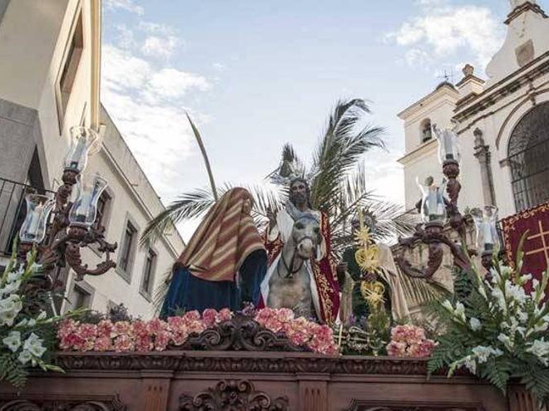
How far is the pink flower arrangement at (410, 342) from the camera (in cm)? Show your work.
Edge pixels: (386, 344), (435, 344)
True size ≈ 33.3 cm
Size in pixels = 435 - 386 = 49 px
Focal length ≈ 490 px
Distance from the camera = focal length · true size / size in pixels = 490 · 33.3 / 49 = 333.0 cm
